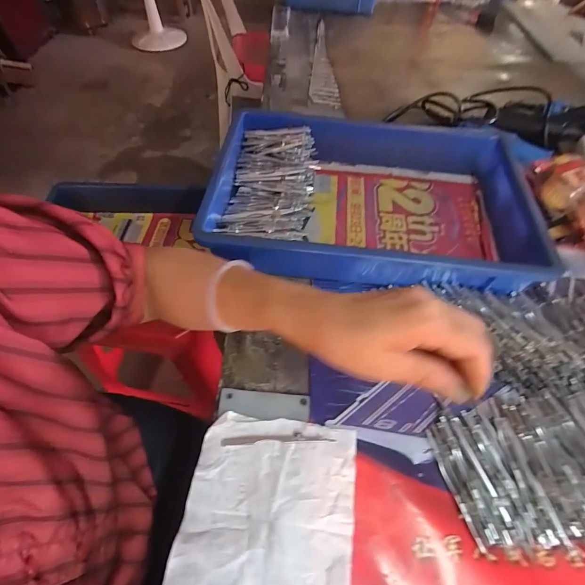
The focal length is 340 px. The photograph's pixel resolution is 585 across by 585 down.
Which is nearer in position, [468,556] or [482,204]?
[468,556]

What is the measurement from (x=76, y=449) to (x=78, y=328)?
10.0 cm

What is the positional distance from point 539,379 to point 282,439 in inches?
11.60

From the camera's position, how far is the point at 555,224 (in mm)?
525

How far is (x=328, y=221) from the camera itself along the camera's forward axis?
1.719ft

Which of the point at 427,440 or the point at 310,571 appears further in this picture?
the point at 427,440

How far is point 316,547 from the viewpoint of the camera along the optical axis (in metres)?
0.29

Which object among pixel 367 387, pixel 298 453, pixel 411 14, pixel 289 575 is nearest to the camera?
pixel 289 575

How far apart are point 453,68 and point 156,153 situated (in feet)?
5.01

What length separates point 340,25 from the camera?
99.9cm

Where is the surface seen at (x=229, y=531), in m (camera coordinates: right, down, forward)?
(-0.054, 0.205, 0.291)

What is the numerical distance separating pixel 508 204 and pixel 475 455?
0.37 metres

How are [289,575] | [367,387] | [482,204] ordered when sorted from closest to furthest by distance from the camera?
[289,575]
[367,387]
[482,204]

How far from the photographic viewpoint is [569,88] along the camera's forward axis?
854mm

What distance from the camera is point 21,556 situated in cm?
21.6

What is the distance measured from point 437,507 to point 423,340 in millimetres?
209

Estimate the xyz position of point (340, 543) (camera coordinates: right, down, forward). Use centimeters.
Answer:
(4.2, 22.0, 29.6)

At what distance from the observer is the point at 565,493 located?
0.30 metres

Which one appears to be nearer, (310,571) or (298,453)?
(310,571)

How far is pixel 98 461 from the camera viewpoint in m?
0.29

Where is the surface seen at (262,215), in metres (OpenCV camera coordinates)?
(-0.041, -0.104, 0.458)

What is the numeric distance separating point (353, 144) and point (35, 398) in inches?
21.36

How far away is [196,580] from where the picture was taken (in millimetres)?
271
